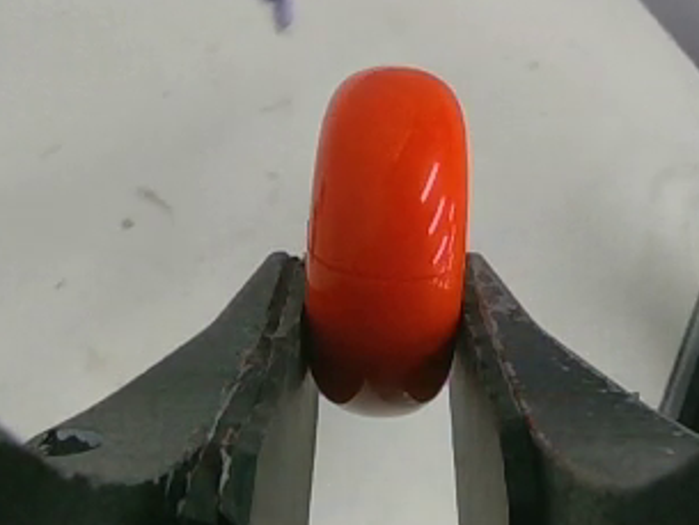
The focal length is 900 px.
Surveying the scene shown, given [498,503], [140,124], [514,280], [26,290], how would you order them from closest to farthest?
[498,503] < [26,290] < [140,124] < [514,280]

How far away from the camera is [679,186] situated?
0.579 meters

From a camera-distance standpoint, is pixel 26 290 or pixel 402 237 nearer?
pixel 402 237

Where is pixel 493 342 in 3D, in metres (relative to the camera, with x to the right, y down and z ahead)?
(0.016, 0.009, 0.102)

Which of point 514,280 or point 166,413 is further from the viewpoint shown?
point 514,280

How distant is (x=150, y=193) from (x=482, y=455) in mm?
260

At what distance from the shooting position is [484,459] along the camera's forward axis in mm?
89

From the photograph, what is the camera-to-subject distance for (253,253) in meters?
0.349

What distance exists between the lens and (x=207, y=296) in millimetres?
329

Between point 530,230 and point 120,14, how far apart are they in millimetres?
229

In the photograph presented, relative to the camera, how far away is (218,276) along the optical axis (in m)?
0.335

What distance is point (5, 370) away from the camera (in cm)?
27.5

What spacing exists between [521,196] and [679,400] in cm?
13.5

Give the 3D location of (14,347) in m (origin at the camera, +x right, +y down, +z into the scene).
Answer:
(-0.101, 0.025, 0.280)

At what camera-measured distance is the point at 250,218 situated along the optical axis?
35.5 cm

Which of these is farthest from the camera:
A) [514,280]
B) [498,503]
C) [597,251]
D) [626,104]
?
[626,104]

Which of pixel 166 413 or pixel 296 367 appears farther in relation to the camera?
pixel 296 367

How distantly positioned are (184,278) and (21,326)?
2.42 inches

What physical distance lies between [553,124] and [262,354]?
45.0 cm

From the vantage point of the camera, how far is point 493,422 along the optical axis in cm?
8.3

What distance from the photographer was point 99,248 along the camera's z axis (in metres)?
0.311

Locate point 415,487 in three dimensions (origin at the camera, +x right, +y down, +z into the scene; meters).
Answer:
(0.025, 0.083, 0.348)
